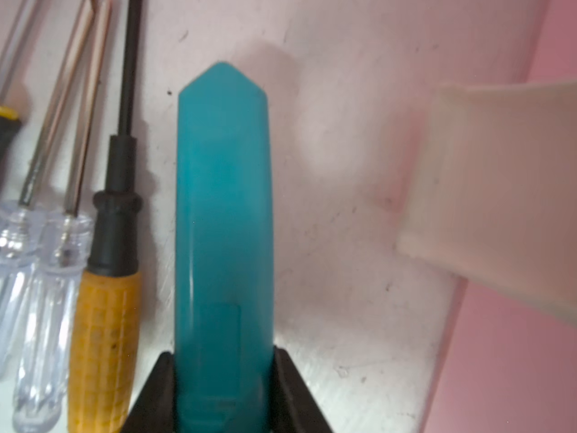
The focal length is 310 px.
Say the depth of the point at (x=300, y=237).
12 cm

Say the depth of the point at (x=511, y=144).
9 cm

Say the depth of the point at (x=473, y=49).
11 cm

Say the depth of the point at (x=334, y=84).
11 cm

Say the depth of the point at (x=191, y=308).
8 cm

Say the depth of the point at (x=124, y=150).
9 cm

